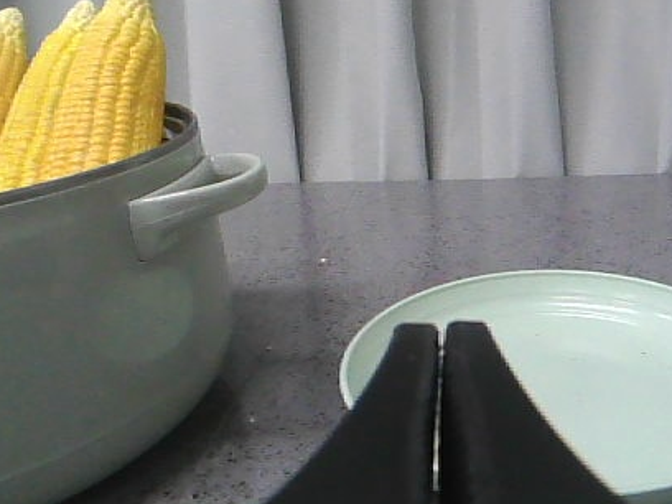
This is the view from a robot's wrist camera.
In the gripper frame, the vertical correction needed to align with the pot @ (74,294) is 74 mm down.
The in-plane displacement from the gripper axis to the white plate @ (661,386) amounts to 102 mm right and 154 mm down.
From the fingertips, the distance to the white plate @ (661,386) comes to 286 mm.
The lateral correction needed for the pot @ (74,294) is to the left.
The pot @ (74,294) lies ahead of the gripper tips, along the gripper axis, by 164 mm.
